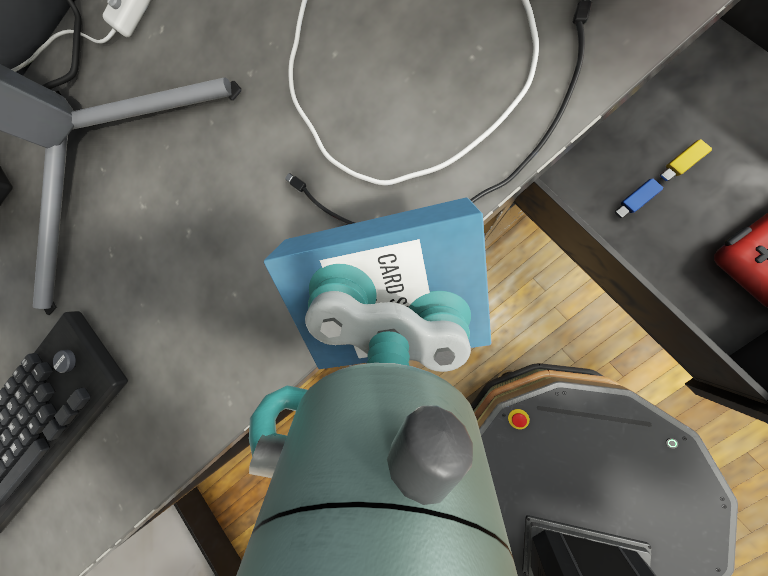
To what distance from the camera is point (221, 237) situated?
280 millimetres

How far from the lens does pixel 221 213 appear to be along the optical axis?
0.280 metres

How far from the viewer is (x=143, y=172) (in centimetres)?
30.4

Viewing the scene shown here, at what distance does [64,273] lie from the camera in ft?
1.076

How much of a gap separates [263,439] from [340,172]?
0.236 m

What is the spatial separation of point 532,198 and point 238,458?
1373 millimetres

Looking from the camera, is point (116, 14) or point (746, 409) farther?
point (116, 14)

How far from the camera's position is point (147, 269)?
300mm

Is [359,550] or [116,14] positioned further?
[116,14]

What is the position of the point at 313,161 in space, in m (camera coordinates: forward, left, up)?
(0.259, 0.067, 0.120)

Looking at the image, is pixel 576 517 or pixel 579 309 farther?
pixel 579 309

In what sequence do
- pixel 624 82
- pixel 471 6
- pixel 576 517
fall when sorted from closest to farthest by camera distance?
pixel 624 82 → pixel 471 6 → pixel 576 517

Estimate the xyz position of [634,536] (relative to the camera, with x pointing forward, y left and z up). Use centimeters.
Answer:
(60.1, -55.3, -54.9)

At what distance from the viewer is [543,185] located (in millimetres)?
278

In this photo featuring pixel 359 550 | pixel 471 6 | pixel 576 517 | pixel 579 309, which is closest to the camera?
pixel 359 550

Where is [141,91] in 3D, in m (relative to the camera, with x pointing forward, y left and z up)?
(0.308, 0.274, 0.222)

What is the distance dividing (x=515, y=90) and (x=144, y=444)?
1.635 ft

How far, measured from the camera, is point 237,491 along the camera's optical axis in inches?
43.93

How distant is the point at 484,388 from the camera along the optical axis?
32.40 inches

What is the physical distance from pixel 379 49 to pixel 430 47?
0.046 meters

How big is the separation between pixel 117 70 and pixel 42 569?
1.957 feet

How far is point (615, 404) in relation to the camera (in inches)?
24.19

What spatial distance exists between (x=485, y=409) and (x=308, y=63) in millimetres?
818
